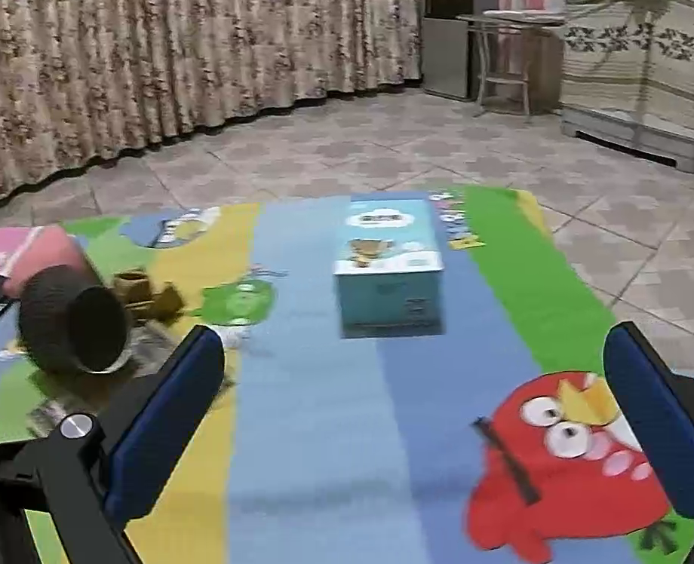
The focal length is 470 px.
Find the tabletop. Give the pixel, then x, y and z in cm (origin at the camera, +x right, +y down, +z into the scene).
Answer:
[329, 482], at (-1.2, 10.5, 22.8)

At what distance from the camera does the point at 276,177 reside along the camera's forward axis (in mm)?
1798

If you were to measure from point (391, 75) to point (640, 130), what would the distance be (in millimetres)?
1650

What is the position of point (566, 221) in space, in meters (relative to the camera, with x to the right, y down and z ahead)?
(0.689, -0.177, 1.344)

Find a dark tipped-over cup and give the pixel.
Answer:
(69,331)

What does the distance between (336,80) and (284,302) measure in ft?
8.477

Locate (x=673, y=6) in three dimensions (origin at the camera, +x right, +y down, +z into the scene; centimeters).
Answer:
(127.6, -104.8, 126.0)

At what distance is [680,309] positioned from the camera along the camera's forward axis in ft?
3.089

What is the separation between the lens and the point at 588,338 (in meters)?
0.289

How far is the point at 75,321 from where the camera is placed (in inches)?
9.69

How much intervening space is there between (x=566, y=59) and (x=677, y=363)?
5.247ft

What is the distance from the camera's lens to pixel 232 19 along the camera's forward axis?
2.106 meters

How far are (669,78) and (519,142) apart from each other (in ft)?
2.491

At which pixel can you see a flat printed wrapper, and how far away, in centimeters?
(148, 346), 30.0 centimeters

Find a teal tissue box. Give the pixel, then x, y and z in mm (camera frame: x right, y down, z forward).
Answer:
[385,267], at (25, -10, 307)

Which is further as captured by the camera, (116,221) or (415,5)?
(415,5)

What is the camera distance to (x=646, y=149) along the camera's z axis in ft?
5.486

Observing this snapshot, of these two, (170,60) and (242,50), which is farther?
(242,50)

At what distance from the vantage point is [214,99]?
2285 mm

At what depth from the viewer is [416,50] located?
108.70 inches

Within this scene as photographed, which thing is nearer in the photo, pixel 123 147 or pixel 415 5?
pixel 123 147
